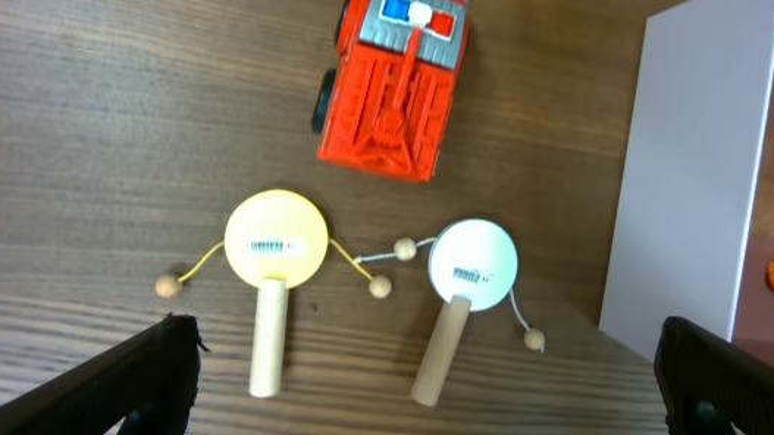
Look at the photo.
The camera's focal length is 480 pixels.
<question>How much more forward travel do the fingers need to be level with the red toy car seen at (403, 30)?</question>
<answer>0.123 metres</answer>
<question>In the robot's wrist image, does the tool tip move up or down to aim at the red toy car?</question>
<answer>up</answer>
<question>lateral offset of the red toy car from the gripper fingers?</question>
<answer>left: 0.010 metres</answer>
